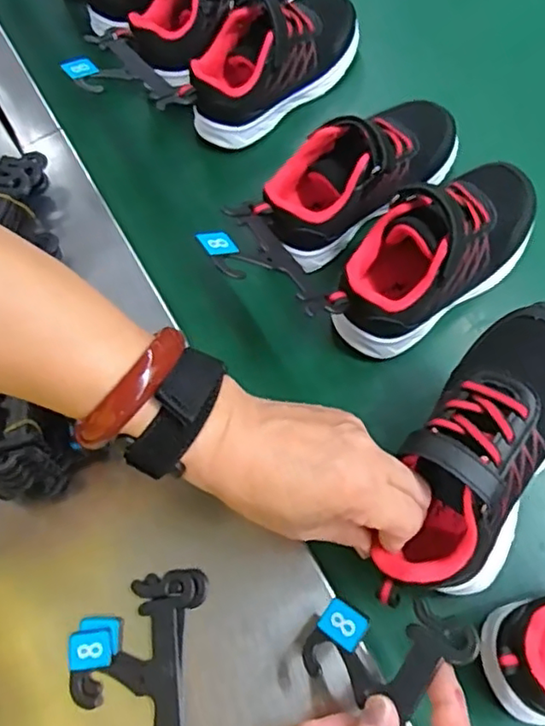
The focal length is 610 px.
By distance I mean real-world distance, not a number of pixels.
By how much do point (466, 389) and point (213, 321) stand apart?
0.23 meters

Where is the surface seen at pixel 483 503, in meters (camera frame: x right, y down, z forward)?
(0.101, 0.067, 0.294)

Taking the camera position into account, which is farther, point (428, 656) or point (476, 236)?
point (476, 236)

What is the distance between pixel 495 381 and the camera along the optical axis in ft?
1.06

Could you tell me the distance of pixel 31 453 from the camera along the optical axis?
37.1 centimetres

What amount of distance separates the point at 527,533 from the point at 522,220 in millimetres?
210

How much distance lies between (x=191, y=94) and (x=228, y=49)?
5.3 centimetres

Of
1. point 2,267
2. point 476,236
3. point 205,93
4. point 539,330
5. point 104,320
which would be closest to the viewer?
point 2,267

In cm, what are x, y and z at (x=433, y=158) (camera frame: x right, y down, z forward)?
(11.9, -15.1, 44.8)

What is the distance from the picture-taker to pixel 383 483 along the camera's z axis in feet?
0.96

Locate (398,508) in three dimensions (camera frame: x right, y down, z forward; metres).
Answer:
(0.060, 0.069, 0.294)

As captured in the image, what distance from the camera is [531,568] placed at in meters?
0.37

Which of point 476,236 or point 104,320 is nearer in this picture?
point 104,320

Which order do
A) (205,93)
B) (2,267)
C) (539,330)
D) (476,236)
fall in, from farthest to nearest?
(205,93)
(476,236)
(539,330)
(2,267)

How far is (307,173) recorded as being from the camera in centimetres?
45.6

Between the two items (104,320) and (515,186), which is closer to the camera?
(104,320)

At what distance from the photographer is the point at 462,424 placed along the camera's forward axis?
12.51 inches

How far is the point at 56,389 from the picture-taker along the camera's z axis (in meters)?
0.27

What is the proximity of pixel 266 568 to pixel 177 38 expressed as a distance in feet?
1.36

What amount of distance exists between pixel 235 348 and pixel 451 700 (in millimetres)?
279

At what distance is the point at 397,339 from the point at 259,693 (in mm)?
230

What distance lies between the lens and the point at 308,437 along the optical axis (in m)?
0.30

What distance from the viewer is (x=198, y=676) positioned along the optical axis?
0.35m
